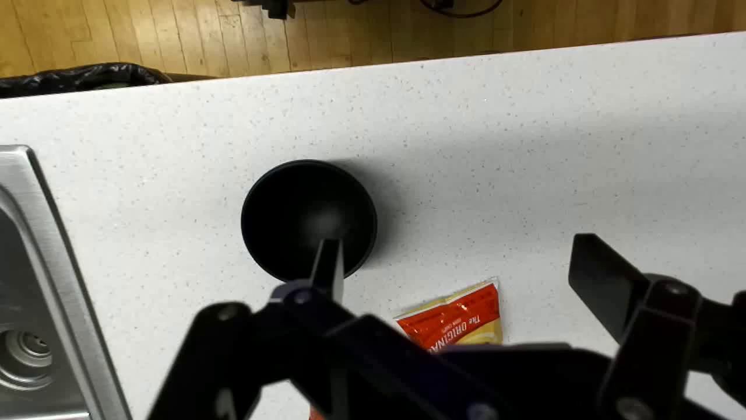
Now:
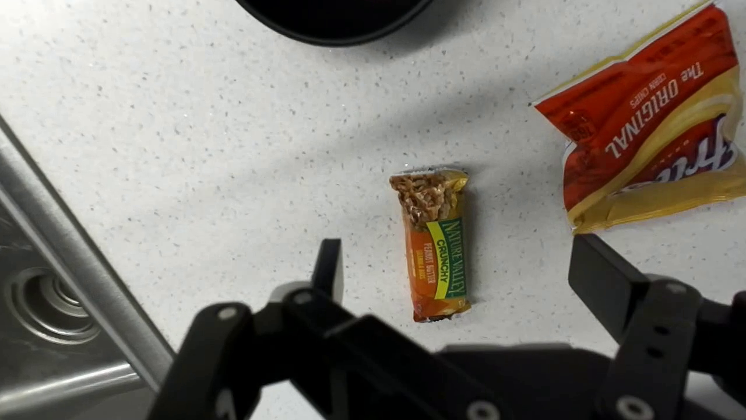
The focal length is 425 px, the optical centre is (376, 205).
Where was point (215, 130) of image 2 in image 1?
[213, 288]
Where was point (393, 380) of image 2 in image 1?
on the gripper
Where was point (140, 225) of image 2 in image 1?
[143, 333]
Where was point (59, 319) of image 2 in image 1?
[18, 368]
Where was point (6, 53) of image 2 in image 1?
[97, 224]
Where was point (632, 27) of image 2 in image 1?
[456, 282]
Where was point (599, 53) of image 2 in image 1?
[439, 291]
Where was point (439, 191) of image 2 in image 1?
hidden
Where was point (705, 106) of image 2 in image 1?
[481, 336]
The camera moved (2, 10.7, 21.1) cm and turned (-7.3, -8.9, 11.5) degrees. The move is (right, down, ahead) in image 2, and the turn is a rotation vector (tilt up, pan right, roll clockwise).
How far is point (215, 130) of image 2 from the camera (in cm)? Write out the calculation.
Match in image 1: (213, 288)
Lens distortion: small
Without the rotation = (213, 288) rotated by (7.3, 8.9, -11.5) degrees = (300, 253)
Disparity in y = 253 - 130 = 123 px
Pixels from centre = 253 - 205 = 48 px
Depth = (focal length * move down - pixels from centre * move ahead) / disparity = (425 * 10.7 - 48 * 21.1) / 123 = (4547.5 - 1012.8) / 123 = 3534.7 / 123 = 28.7 cm
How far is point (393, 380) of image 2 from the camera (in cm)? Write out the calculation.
Match in image 1: it moves with the camera, so can't triangulate
Depth ≈ 7.8 cm
